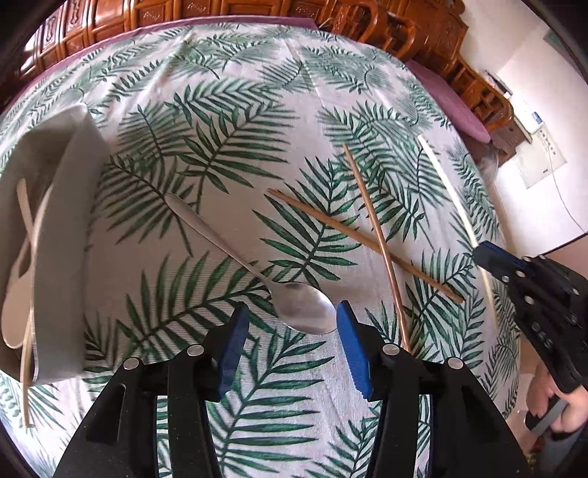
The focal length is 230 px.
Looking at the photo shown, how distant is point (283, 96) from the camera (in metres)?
0.20

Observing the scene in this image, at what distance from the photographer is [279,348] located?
129 mm

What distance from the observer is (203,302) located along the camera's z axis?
0.13 meters

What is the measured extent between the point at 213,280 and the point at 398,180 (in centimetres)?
19.0

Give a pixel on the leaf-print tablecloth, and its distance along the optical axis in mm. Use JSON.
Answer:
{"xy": [228, 121], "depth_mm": 174}

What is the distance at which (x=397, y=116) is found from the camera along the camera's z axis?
0.806 feet

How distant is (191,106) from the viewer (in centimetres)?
17.2

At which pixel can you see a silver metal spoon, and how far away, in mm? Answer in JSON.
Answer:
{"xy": [305, 309], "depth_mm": 141}

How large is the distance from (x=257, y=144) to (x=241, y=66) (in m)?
0.15

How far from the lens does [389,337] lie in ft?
0.48

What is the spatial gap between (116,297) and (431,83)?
109.1 centimetres

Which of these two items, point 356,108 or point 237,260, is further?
point 356,108

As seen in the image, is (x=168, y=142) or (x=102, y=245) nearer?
(x=102, y=245)

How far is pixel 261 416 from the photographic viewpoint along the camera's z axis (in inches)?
4.42

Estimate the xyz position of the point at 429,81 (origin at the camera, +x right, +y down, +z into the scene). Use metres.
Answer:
(0.552, -0.685, 0.600)

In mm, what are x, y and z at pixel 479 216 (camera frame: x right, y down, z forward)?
(255, -47, 230)

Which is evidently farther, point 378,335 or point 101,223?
point 101,223

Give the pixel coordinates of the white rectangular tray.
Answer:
(59, 257)

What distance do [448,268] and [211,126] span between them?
0.845 ft

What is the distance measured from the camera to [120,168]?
13.8cm
